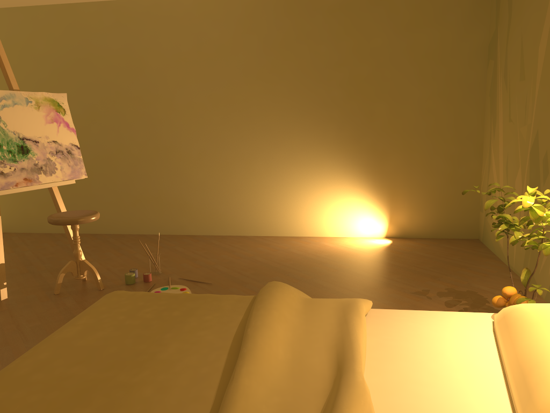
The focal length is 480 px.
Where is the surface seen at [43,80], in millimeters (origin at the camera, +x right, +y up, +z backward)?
(-2446, 1329, -5027)

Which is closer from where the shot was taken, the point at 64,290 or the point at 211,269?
the point at 64,290

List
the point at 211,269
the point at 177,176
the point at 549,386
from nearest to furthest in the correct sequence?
the point at 549,386 → the point at 211,269 → the point at 177,176

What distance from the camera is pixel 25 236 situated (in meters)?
5.18

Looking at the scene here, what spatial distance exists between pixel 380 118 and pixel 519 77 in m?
1.33

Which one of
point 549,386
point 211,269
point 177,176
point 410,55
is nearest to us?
point 549,386

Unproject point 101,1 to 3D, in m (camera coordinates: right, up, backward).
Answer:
(-1.75, 2.05, -4.79)

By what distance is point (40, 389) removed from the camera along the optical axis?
137 cm

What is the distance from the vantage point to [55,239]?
16.5ft

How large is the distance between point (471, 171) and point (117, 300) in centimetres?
363

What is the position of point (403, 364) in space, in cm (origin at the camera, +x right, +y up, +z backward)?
(42, -51, -154)

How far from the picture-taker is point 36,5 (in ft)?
16.0

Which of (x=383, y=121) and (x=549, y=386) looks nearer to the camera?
(x=549, y=386)

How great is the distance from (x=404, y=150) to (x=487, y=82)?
37.2 inches

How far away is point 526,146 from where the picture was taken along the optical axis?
3384 millimetres

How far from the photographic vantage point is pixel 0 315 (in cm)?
302

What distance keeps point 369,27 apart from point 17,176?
3.26 meters

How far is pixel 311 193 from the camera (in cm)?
480

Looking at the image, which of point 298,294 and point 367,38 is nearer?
point 298,294

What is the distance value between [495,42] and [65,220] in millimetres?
3752

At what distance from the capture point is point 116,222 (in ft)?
17.0

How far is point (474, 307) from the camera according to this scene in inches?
117

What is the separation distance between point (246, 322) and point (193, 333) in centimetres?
21
